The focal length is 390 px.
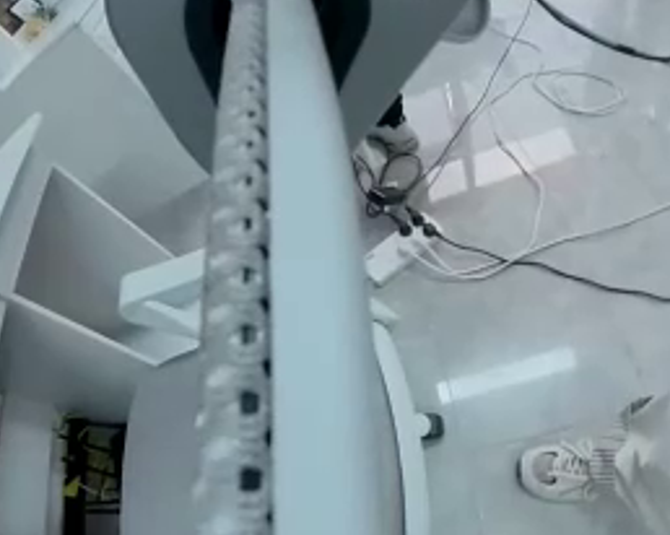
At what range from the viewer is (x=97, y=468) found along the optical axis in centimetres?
98.3

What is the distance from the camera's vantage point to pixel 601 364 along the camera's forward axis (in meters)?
0.749

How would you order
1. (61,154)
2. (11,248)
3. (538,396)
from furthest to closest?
(61,154)
(538,396)
(11,248)

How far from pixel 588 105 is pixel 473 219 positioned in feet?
1.839

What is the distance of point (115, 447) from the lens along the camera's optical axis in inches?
39.18

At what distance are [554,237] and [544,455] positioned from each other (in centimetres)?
52.3

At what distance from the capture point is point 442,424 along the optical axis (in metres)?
0.770

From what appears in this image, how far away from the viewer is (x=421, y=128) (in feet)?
4.148

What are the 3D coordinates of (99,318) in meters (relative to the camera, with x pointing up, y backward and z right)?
(-0.125, -1.059, -0.708)

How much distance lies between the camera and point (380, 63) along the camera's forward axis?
132mm

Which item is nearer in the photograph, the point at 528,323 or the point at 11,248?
the point at 11,248

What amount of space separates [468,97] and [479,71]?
144 mm

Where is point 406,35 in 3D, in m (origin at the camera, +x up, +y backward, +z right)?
(0.078, -0.130, 0.024)

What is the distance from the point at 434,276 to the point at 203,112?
0.913 meters

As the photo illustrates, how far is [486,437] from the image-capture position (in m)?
0.747

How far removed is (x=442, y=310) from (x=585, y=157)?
603 mm

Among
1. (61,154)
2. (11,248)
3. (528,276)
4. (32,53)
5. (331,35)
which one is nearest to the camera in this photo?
(331,35)

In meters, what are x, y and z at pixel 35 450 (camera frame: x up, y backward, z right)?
(-0.421, -0.731, -0.751)

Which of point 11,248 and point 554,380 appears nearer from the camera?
point 11,248

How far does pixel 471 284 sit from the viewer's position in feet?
3.089

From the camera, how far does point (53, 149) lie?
125.8cm

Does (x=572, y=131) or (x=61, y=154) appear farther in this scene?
(x=61, y=154)
